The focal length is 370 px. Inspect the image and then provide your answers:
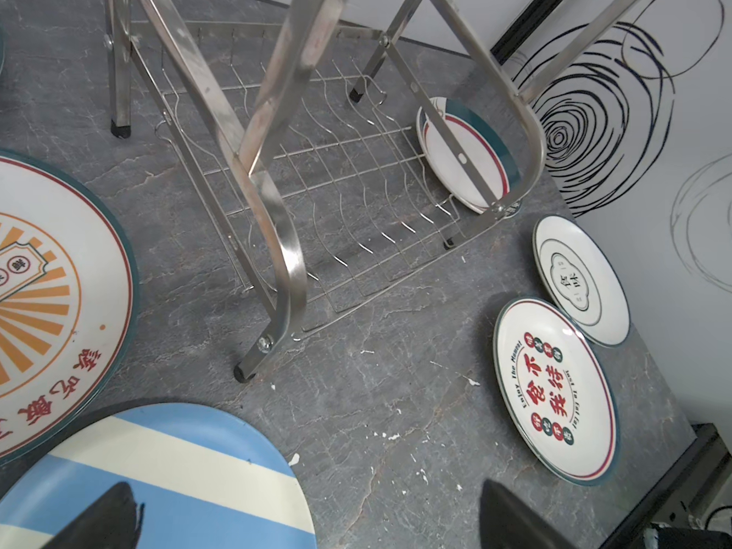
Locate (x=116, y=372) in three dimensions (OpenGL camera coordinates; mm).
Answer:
(-173, -64, -230)

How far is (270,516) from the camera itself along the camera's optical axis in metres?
0.25

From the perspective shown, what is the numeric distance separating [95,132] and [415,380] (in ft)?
1.18

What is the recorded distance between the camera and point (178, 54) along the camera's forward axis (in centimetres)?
18.1

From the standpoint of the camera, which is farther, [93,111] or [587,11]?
[587,11]

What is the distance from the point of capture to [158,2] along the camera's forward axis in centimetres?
18.5

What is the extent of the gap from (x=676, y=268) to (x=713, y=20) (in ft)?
1.11

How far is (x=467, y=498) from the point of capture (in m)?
0.35

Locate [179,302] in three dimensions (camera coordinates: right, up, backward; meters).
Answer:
(-0.149, -0.021, -0.274)

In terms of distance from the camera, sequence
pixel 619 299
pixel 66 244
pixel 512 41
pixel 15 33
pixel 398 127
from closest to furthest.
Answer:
1. pixel 66 244
2. pixel 15 33
3. pixel 398 127
4. pixel 619 299
5. pixel 512 41

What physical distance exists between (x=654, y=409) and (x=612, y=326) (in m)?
0.12

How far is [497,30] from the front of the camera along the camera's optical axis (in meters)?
0.81

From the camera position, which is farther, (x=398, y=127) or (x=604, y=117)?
(x=604, y=117)

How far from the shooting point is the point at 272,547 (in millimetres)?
240

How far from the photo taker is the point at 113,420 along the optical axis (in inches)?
8.34

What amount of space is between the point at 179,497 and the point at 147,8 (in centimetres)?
27.2

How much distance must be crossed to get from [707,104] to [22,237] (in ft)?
2.85

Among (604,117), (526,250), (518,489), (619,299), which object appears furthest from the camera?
(604,117)

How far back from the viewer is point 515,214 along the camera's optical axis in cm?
61.6

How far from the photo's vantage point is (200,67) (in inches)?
7.12

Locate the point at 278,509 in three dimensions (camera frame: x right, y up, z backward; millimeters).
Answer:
(-63, -156, -251)

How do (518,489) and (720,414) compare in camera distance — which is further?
(720,414)

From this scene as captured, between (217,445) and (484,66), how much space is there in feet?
1.33
